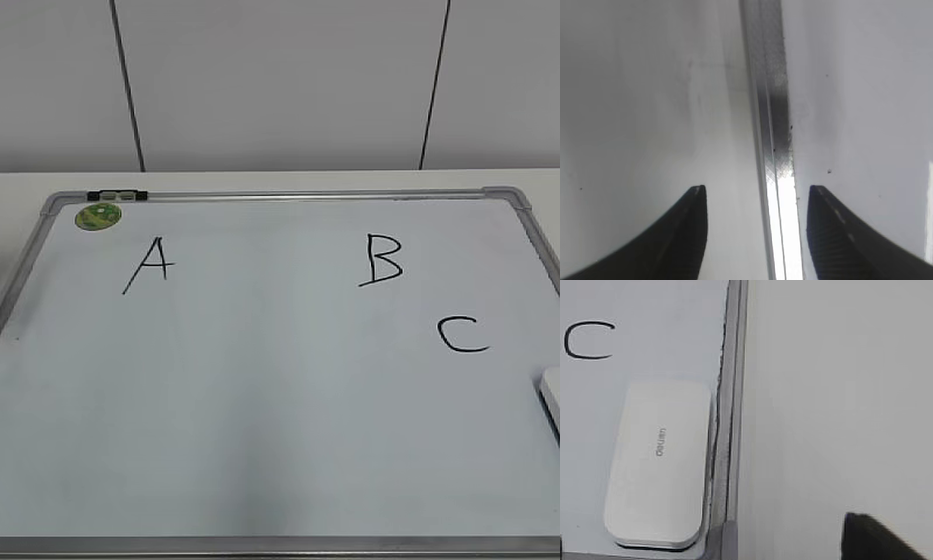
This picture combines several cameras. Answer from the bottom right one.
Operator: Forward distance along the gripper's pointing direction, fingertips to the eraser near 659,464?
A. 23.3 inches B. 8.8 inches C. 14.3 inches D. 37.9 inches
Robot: B. 8.8 inches
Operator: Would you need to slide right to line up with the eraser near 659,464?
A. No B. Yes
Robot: A. No
